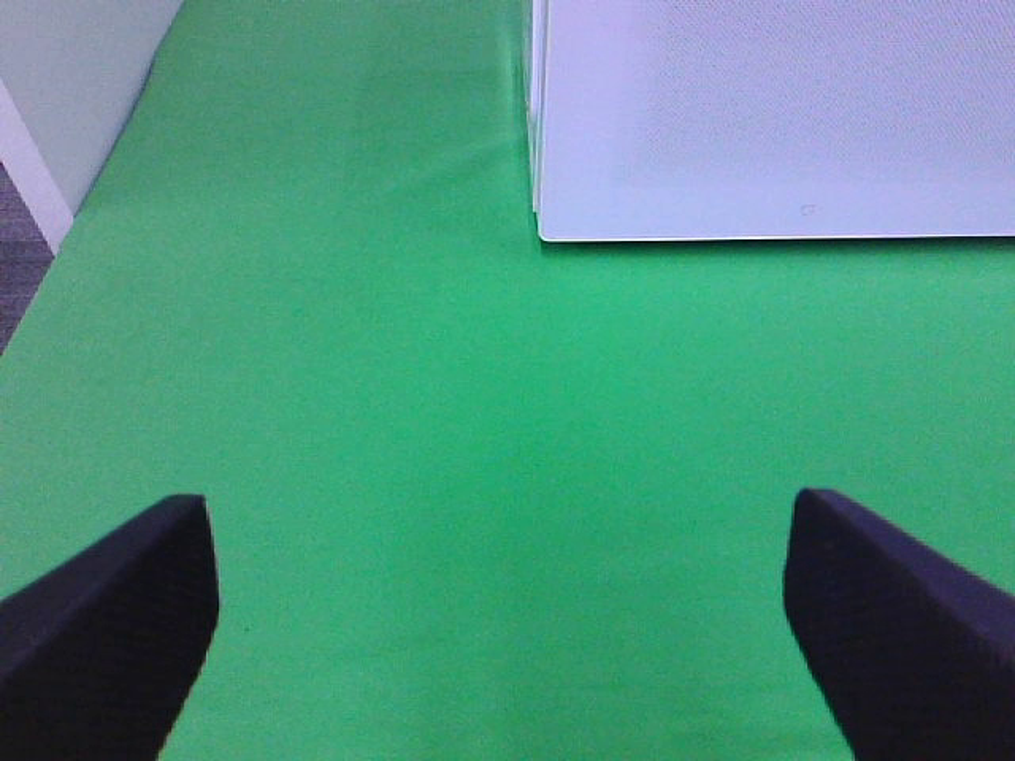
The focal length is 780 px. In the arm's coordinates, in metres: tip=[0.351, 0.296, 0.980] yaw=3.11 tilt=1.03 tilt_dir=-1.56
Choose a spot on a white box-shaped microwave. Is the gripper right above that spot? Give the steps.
White box-shaped microwave: at (689, 119)
Spot straight below the gripper: below the image
Error right in the image ≈ 0.100 m
Error up in the image ≈ 0.343 m
Image right, in the arm's axes = (cos(yaw), sin(yaw)) = (cos(3.11), sin(3.11)) = (-1.000, 0.032)
Image up, in the arm's axes = (-sin(yaw), cos(yaw)) = (-0.032, -1.000)
Move = error right · image right + error up · image up = 0.100 · (-1.000, 0.032) + 0.343 · (-0.032, -1.000) = (-0.111, -0.340) m
Goal = tip + move = (0.351, 0.296) + (-0.111, -0.340) = (0.240, -0.044) m
Length of the move = √((-0.111)² + (-0.340)²) = 0.358 m
Lined up (within 0.02 m)? 0.358 ≥ 0.02, so no
